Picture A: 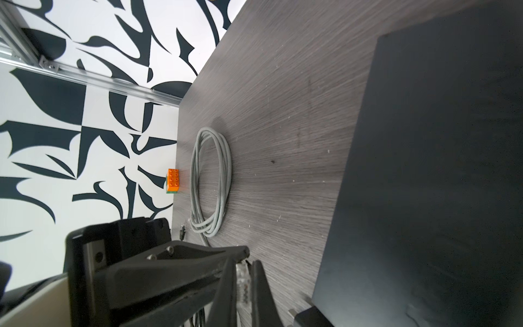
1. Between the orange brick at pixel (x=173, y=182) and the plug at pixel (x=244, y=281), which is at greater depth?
In this photo, of the orange brick at pixel (x=173, y=182) and the plug at pixel (x=244, y=281), the more distant one is the orange brick.
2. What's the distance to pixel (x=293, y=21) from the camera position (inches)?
Along the camera's viewing axis, pixel (x=293, y=21) is 7.9 inches out.
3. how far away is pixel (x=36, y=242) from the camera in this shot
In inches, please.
The distance from the camera to pixel (x=36, y=242) is 20.9 inches.
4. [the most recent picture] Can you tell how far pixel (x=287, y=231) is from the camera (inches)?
Pixel (x=287, y=231) is at a depth of 7.1 inches.
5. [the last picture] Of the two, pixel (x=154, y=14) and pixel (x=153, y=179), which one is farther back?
As for pixel (x=154, y=14) and pixel (x=153, y=179), the farther away is pixel (x=153, y=179).
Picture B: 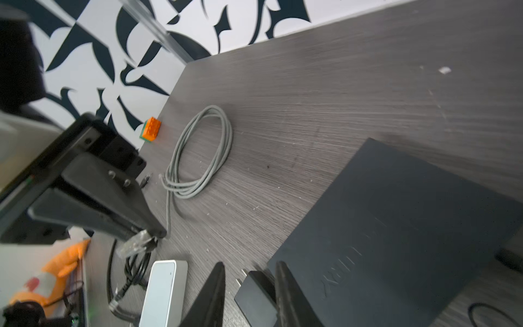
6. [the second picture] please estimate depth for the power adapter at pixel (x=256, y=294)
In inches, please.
In camera coordinates, the power adapter at pixel (x=256, y=294) has a depth of 7.3 inches.
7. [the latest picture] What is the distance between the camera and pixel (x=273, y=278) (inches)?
From the lens, pixel (x=273, y=278) is about 8.2 inches away.
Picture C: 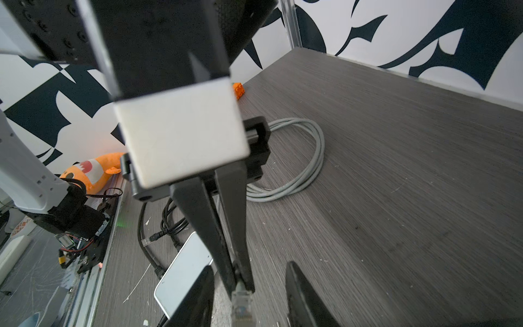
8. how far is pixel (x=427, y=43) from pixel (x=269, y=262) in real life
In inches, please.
A straight line from pixel (x=269, y=262) to pixel (x=427, y=43) would be 17.7 inches long.
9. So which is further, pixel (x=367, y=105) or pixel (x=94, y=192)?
Comparing how far pixel (x=367, y=105) and pixel (x=94, y=192) are from the camera, the farther is pixel (x=94, y=192).
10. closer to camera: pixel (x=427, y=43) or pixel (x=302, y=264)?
Comparing pixel (x=427, y=43) and pixel (x=302, y=264), the smaller distance from the camera belongs to pixel (x=302, y=264).
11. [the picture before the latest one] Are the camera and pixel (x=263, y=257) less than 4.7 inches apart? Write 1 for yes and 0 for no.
0
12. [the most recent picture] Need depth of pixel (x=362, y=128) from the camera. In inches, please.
Pixel (x=362, y=128) sits 12.8 inches from the camera.
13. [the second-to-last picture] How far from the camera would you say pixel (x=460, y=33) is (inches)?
As far as I can tell, pixel (x=460, y=33) is 7.5 inches from the camera.
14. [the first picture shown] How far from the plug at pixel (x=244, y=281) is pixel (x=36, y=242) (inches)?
The distance from pixel (x=36, y=242) to the plug at pixel (x=244, y=281) is 31.1 inches.
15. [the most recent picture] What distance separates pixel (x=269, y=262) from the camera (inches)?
The range from the camera to pixel (x=269, y=262) is 10.1 inches.
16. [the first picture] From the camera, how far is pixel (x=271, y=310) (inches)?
Pixel (x=271, y=310) appears at a camera distance of 2.4 inches.
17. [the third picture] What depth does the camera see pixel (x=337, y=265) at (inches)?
From where the picture was taken, pixel (x=337, y=265) is about 8.7 inches away.
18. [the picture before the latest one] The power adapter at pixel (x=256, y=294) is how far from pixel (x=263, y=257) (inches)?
The 3D distance between pixel (x=263, y=257) and the power adapter at pixel (x=256, y=294) comes to 1.7 inches.
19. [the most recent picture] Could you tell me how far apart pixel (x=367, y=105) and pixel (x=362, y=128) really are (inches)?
The Euclidean distance from pixel (x=367, y=105) to pixel (x=362, y=128) measures 2.3 inches.
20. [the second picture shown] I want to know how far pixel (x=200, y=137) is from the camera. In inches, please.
The distance from the camera to pixel (x=200, y=137) comes out to 17.0 inches.
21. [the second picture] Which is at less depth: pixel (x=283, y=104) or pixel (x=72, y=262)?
Between pixel (x=283, y=104) and pixel (x=72, y=262), the lens is nearest to pixel (x=283, y=104).
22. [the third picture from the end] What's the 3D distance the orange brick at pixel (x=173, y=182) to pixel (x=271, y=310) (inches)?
The Euclidean distance from the orange brick at pixel (x=173, y=182) to pixel (x=271, y=310) measures 23.6 inches.
